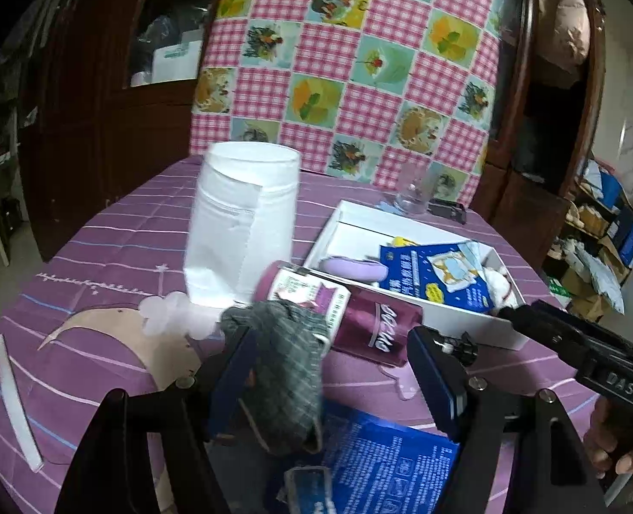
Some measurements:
**Question:** Which is nearest the camera out of the spot at pixel (134, 130) and the purple bottle?
**Answer:** the purple bottle

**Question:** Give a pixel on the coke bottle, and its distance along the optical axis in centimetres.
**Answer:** not in this picture

**Question:** Locate a blue packet and estimate the distance from the camera (centimetres).
**Answer:** (384, 466), 12.9 cm

**Question:** Point to the white paper roll.
**Answer:** (243, 221)

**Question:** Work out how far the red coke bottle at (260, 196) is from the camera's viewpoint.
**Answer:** can't see any red coke bottle

